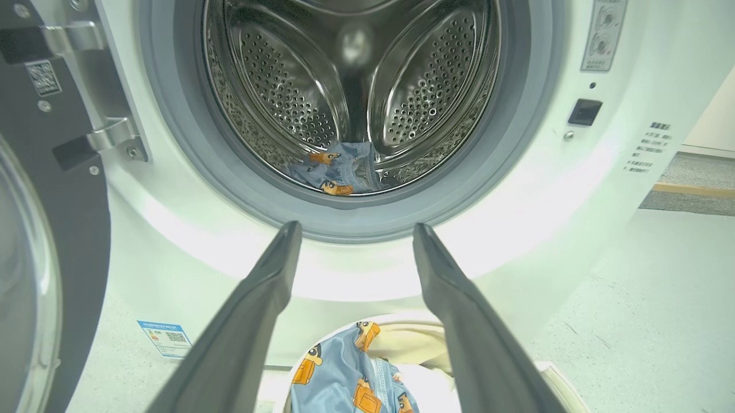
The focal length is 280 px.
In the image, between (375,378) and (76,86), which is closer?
(76,86)

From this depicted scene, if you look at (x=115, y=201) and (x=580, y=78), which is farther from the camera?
(x=115, y=201)

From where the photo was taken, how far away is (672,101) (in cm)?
21.6

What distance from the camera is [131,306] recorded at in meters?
0.39

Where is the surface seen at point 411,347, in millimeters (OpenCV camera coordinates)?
(66, 212, 405)

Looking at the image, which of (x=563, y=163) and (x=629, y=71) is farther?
(x=563, y=163)

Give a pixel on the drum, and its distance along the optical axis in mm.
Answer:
(356, 85), 579 mm

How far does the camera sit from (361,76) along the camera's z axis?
0.57 meters

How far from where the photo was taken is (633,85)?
0.724ft

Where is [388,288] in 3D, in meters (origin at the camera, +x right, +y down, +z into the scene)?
(0.030, 0.116, 0.372)

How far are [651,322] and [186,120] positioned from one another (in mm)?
1023

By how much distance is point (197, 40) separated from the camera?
255 millimetres

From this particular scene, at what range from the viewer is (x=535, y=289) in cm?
35.8

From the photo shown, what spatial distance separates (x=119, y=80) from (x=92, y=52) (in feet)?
0.08

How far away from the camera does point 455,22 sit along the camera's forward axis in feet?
1.66

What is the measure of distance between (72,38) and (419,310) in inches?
16.81

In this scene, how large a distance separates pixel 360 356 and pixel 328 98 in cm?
48.3

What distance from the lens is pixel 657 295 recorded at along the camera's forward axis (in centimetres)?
72.7
